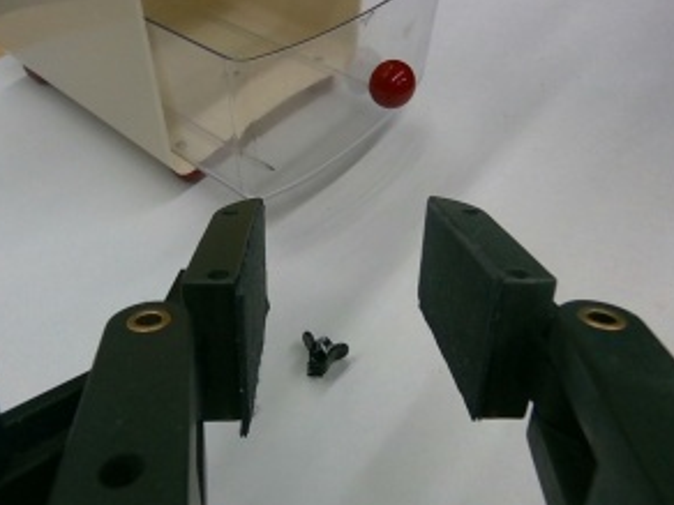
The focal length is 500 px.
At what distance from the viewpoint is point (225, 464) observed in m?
0.154

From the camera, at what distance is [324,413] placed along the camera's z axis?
165 mm

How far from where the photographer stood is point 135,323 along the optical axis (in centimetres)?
7.3

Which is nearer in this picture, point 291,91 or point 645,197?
point 291,91

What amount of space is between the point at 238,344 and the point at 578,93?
0.917ft

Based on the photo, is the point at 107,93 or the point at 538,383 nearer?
the point at 538,383

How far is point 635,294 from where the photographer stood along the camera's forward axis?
0.658ft

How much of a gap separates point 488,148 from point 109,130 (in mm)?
193

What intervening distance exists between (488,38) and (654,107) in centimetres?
10.6

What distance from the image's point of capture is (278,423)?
0.534ft

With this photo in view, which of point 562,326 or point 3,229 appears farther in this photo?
point 3,229

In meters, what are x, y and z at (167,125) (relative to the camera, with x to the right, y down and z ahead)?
(-0.067, -0.050, 0.194)

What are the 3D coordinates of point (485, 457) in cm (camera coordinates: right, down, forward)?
(4.6, 6.4, 15.7)

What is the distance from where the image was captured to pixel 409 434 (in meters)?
0.162

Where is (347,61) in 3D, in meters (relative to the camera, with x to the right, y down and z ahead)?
(0.003, -0.066, 0.175)

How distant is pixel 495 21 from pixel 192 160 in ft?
0.807

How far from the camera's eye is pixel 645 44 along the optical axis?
32.7 centimetres

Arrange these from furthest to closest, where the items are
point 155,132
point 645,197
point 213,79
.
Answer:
point 645,197 > point 155,132 > point 213,79

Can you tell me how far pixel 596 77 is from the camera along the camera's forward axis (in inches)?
11.86

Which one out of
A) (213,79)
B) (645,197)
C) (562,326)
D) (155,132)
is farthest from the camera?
(645,197)

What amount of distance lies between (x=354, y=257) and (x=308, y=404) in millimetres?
67

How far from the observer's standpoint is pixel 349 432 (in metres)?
0.162

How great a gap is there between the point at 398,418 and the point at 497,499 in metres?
0.037
